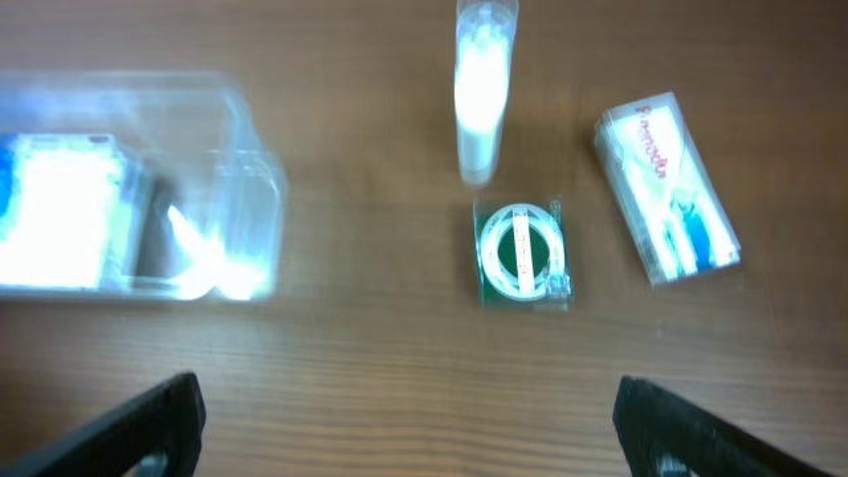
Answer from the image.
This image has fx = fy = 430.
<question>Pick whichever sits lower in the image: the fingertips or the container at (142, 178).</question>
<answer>the fingertips</answer>
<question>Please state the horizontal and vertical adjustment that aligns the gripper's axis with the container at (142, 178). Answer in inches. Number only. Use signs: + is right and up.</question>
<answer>[-9.0, -1.2]</answer>
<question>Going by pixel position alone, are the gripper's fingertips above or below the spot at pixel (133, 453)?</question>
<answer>above</answer>
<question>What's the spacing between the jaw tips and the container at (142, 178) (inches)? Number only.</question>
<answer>13.8</answer>
